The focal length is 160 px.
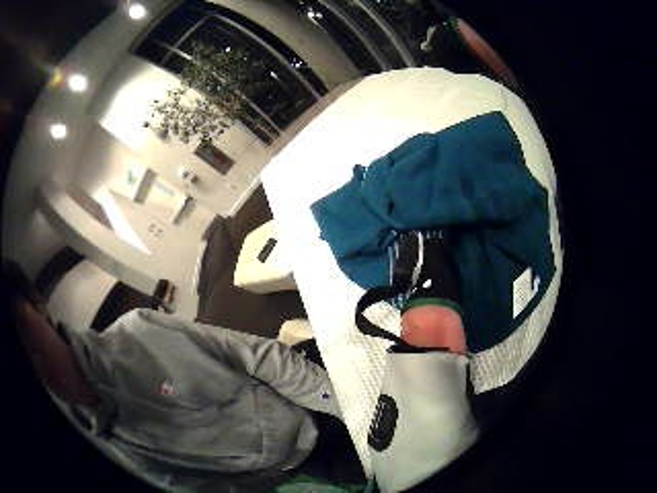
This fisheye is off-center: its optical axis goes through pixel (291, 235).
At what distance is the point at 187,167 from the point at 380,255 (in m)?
3.236

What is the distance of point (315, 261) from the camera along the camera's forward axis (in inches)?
10.31

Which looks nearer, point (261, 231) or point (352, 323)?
point (352, 323)

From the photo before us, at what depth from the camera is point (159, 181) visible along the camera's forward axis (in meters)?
2.403

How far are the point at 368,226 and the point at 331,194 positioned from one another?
130 millimetres

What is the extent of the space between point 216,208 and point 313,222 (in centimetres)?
323.3

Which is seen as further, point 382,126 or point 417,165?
point 382,126

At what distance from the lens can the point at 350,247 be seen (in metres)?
0.176

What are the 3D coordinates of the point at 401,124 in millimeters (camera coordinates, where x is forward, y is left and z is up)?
(259, -244, 248)

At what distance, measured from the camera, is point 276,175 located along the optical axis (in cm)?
60.4

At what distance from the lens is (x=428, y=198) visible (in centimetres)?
12.6

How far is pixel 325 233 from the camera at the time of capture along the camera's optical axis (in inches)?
9.01

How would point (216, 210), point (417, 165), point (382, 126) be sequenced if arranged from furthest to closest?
point (216, 210)
point (382, 126)
point (417, 165)

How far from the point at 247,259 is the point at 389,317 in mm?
1022

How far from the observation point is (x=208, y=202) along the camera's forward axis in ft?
9.673

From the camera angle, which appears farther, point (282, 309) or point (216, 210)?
point (216, 210)

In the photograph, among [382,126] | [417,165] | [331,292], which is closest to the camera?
[417,165]

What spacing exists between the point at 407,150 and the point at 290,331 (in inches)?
25.23

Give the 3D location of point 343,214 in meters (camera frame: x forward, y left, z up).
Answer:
(0.237, -0.081, 0.033)

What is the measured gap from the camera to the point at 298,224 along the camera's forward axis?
0.346 meters

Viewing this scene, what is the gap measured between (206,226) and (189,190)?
3.013 ft

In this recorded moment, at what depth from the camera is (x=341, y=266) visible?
0.604 feet

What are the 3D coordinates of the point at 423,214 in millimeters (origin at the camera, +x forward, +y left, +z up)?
(127, -130, 21)
